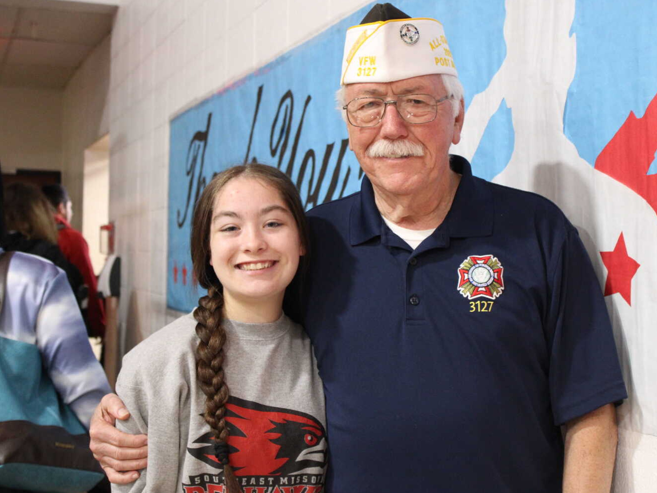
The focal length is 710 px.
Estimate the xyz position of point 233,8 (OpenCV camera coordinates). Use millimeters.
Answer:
(-386, -969, 2910)

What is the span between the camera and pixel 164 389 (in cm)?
119

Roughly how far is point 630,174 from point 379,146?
42 centimetres

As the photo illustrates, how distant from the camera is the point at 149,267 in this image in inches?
163

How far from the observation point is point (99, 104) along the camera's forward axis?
5.83 m

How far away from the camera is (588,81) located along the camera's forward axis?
124 centimetres

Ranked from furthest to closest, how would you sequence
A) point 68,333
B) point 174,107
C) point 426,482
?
point 174,107 > point 68,333 > point 426,482

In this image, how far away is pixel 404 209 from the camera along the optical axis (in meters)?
1.30

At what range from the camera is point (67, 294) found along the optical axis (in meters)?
1.60

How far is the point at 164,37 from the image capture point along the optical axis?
389 cm

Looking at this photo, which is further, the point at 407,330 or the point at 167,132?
the point at 167,132

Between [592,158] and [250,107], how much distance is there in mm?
1702

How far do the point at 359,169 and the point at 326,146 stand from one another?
0.25 meters

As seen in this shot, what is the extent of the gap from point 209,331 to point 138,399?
6.5 inches

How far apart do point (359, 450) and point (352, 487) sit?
0.22 ft

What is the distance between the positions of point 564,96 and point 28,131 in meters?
7.57

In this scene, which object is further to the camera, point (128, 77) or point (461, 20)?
point (128, 77)

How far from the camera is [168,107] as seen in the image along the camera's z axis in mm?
3799

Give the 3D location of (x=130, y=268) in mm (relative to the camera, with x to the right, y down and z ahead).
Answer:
(-1305, 144, 4689)

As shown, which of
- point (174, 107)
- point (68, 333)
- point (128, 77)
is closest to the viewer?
point (68, 333)

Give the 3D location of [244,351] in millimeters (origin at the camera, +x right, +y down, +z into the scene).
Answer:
(-149, 187, 1262)

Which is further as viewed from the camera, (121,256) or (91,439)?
(121,256)

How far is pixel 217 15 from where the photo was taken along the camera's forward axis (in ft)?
10.2
